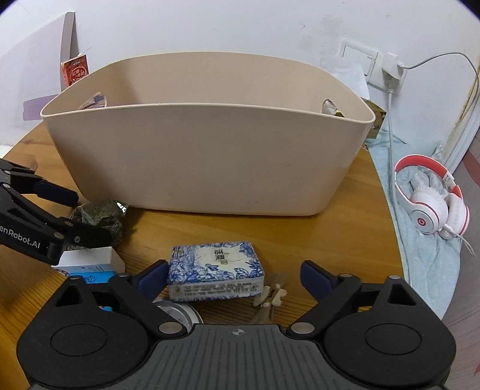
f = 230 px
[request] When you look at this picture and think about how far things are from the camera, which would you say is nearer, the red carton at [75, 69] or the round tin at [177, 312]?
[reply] the round tin
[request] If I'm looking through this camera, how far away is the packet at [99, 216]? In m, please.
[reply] approx. 0.165 m
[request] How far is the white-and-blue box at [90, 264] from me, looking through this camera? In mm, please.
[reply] approx. 135 mm
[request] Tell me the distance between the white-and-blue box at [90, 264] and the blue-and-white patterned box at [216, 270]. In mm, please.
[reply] approx. 95 mm
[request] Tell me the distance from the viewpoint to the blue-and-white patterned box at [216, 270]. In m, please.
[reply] approx. 0.128 m
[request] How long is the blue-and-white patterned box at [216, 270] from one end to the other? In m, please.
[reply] approx. 0.057 m
